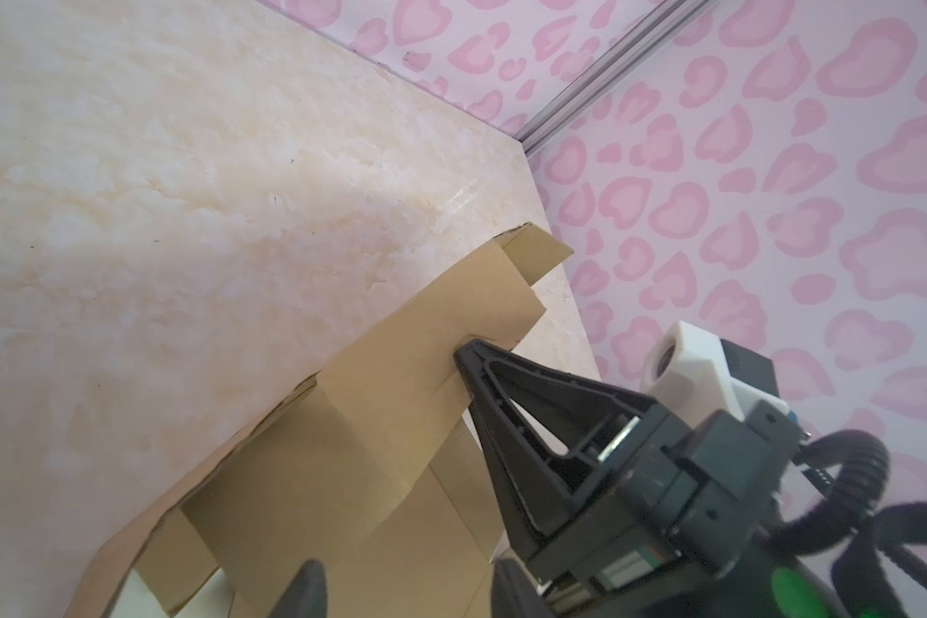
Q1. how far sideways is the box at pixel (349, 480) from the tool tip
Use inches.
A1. 0.7in left

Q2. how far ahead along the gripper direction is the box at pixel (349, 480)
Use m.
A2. 0.045m

